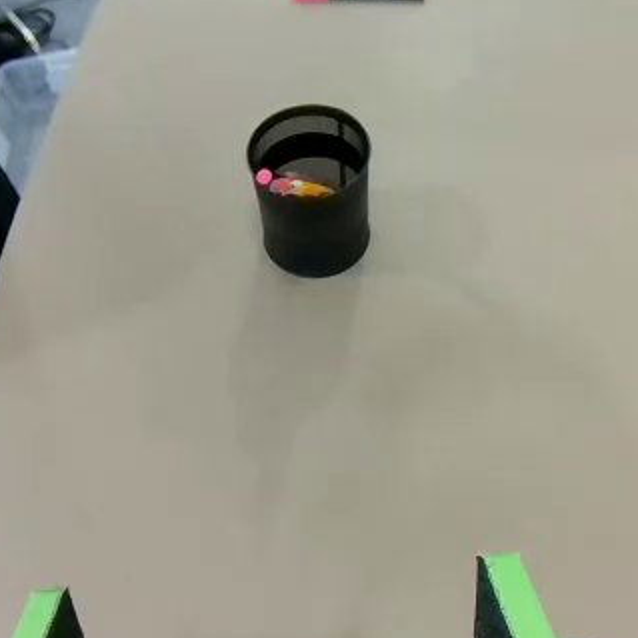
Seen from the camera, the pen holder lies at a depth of 0.51 metres.
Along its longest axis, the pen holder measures 0.12 metres.
